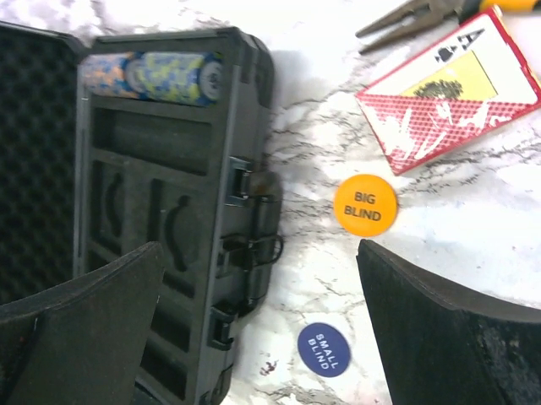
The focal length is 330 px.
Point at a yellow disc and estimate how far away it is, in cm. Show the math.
Pixel: (365, 198)
Edges: (334, 205), (396, 205)
Size in the image = 396 - 334 = 62 px
True size ~ 4.8 cm
Distance from the camera = focal length * true size / size in the image = 330 * 4.8 / 62 = 25.5 cm
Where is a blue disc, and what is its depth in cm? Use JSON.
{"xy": [324, 349], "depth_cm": 28.8}
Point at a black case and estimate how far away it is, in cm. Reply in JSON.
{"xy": [172, 175], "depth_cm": 27.6}
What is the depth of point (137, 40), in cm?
28.4
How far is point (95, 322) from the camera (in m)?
0.091
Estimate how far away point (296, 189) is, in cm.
28.8
